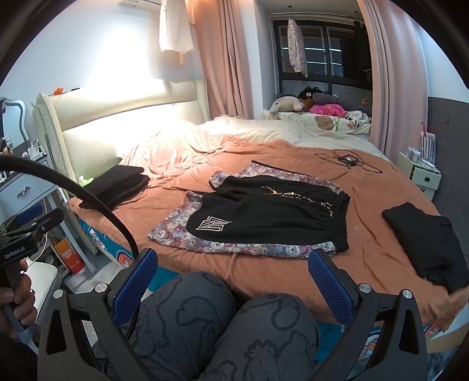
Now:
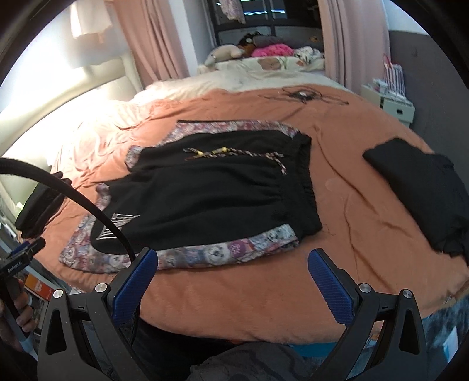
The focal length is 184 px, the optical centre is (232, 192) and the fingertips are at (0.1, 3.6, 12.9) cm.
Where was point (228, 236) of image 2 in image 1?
[298, 242]
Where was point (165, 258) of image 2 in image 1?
[260, 248]
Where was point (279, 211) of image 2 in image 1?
[328, 235]
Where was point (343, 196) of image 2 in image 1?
[363, 235]
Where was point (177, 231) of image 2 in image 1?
[268, 235]
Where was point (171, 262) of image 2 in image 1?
[264, 250]
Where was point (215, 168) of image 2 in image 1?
[289, 204]
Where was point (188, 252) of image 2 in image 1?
[276, 246]
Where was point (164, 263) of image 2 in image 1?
[259, 251]
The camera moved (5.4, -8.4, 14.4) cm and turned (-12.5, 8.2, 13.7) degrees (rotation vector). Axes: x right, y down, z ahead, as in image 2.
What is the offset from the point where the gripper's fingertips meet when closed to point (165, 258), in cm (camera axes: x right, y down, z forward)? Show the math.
Same point in image 1: (260, 248)
Lens distortion: too large to triangulate
Estimated depth ≈ 22.5 cm
Right of the camera ≈ -9.1 cm
Down from the camera ≈ 8.9 cm
From the fingertips = (right, down, depth) - fingertips = (-9.1, 8.9, 22.5) - (0.1, 3.6, 12.9) = (-9.2, 5.3, 9.6) cm
Between the fingers? no
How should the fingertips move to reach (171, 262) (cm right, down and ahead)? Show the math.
Same point in image 1: (264, 250)
Lens distortion: too large to triangulate
Estimated depth ≈ 22.3 cm
Right of the camera ≈ -8.2 cm
Down from the camera ≈ 9.3 cm
From the fingertips = (right, down, depth) - fingertips = (-8.2, 9.3, 22.3) - (0.1, 3.6, 12.9) = (-8.3, 5.7, 9.4) cm
Between the fingers? no
